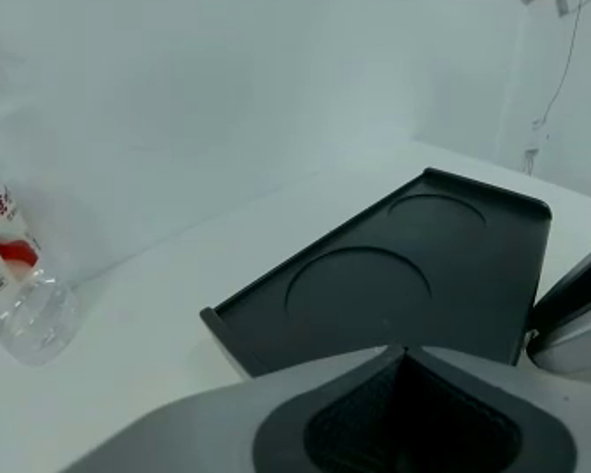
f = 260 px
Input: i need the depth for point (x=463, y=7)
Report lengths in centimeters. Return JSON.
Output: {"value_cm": 44.5}
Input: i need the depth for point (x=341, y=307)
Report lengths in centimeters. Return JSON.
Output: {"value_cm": 13.9}
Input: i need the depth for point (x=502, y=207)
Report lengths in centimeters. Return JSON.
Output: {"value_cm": 18.0}
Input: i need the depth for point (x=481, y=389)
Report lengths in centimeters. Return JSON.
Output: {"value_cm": 5.7}
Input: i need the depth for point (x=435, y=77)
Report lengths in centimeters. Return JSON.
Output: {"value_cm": 51.1}
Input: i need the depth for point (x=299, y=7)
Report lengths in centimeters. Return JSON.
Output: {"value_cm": 29.3}
